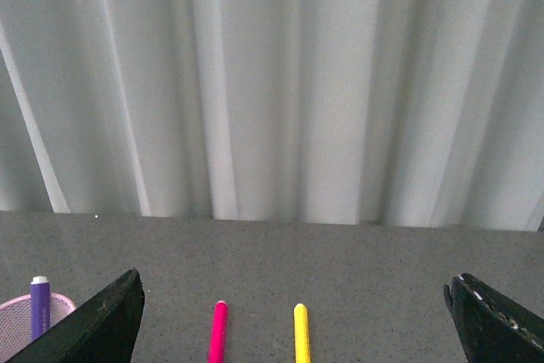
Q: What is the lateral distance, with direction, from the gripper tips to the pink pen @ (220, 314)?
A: left: 5.6 cm
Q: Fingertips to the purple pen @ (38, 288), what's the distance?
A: 31.4 cm
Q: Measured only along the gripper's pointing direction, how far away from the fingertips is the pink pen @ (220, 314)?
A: 24.5 cm
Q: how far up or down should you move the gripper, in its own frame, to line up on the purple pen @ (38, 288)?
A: down: 16.5 cm
